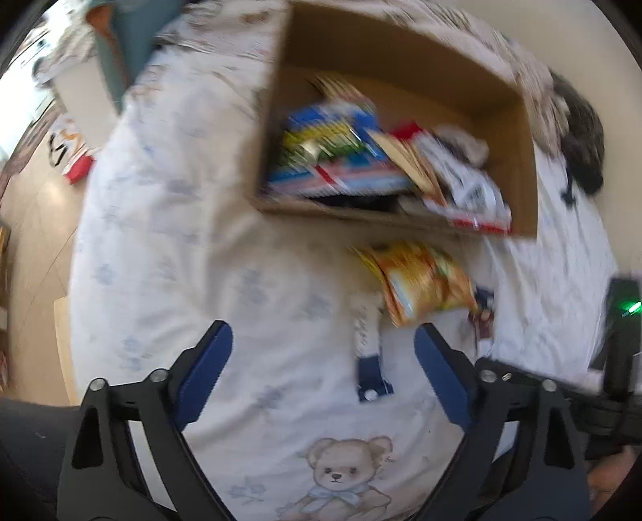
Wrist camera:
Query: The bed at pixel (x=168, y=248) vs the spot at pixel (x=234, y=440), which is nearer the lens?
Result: The spot at pixel (x=234, y=440).
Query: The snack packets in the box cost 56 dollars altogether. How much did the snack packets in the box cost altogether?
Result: They cost 56 dollars altogether.
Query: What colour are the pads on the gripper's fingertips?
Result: Dark blue
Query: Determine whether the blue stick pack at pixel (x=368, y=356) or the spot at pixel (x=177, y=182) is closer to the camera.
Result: The blue stick pack at pixel (x=368, y=356).
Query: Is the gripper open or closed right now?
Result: The gripper is open.
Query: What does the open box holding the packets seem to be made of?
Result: It seems to be made of brown cardboard.
